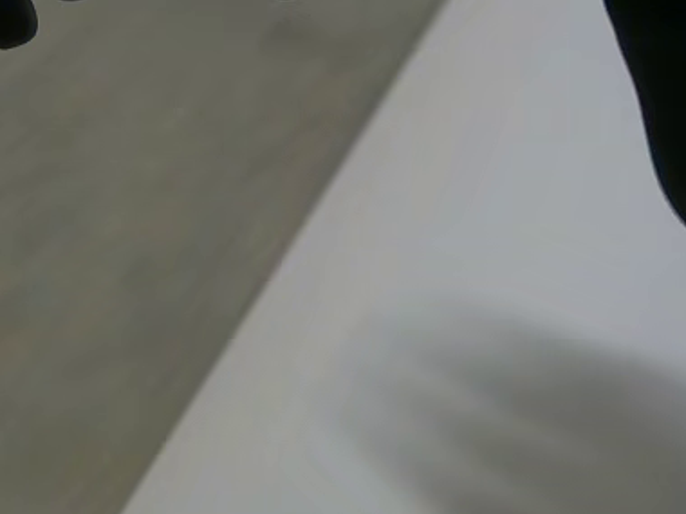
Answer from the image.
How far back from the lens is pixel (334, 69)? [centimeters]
Looks like 62.3 centimeters.
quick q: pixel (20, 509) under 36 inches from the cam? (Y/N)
Y
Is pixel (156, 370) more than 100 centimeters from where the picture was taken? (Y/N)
N
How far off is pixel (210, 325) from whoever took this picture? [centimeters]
Roughly 60.8 centimeters.
